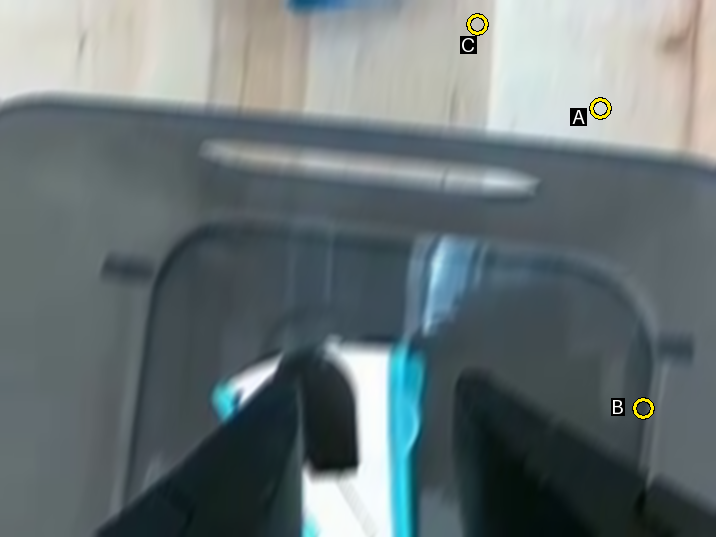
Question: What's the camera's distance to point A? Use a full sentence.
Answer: In camera coordinates, point A has a depth of 7.5 in.

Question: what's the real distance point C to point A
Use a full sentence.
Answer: The real-world distance between point C and point A is approximately 1.4 in.

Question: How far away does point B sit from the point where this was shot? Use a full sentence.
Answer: The photo places point B at a depth of 7.2 in.

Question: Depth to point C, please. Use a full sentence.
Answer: The depth at point C is 7.8 in.

